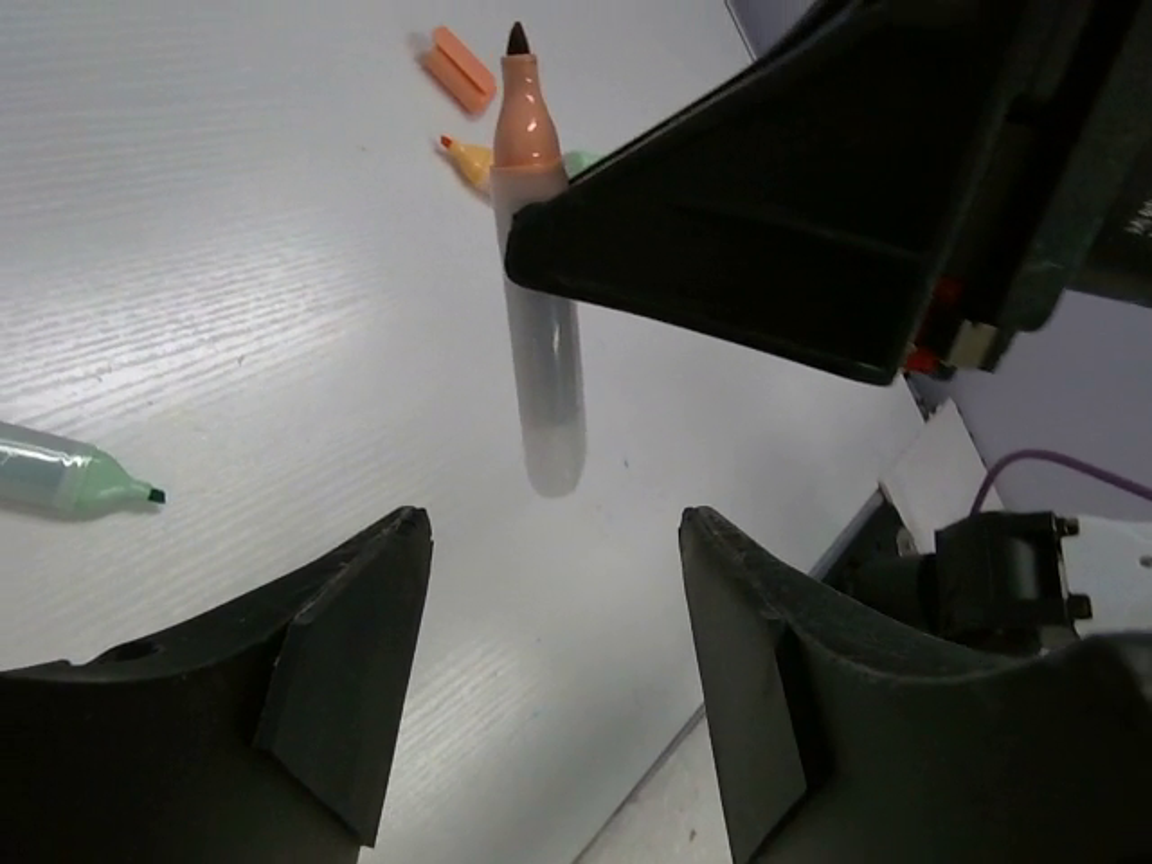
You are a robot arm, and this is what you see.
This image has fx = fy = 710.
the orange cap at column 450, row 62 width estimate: 0.024 m
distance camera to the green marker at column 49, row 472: 0.227 m
